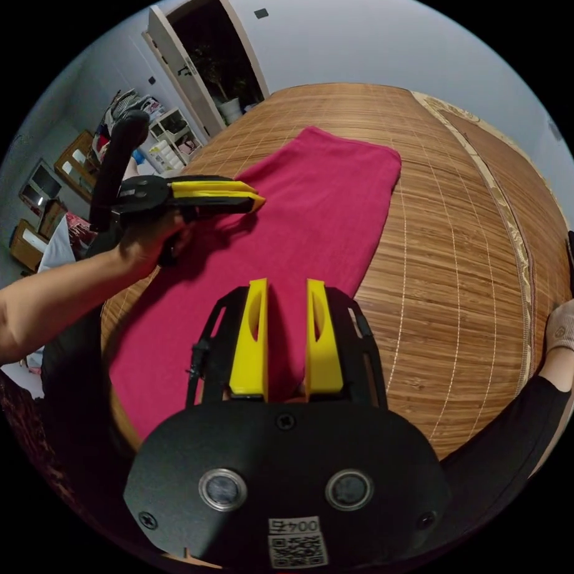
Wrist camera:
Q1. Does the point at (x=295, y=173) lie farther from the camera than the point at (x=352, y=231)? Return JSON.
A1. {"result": true}

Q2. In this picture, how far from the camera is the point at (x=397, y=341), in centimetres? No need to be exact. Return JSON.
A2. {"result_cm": 17}

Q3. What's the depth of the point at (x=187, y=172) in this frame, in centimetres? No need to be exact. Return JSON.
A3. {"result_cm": 46}

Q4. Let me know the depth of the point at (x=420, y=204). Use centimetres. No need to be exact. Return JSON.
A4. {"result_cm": 22}

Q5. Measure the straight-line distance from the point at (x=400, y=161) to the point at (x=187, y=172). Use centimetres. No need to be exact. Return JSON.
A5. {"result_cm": 62}

